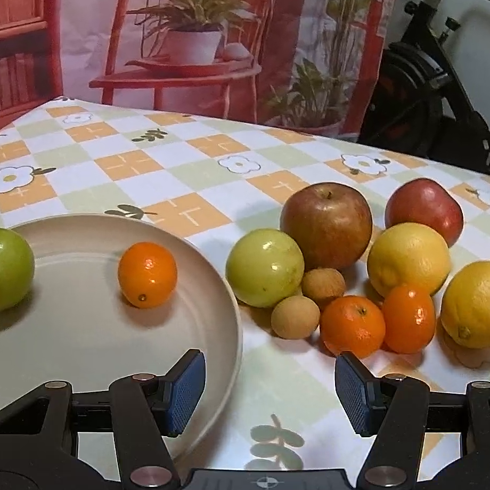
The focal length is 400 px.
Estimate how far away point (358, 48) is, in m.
1.127
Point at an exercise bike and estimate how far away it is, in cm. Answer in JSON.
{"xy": [404, 117], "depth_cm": 132.2}
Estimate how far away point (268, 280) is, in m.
0.228
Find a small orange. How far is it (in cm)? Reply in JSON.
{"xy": [147, 274], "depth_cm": 21.1}
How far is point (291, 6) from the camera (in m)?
0.898
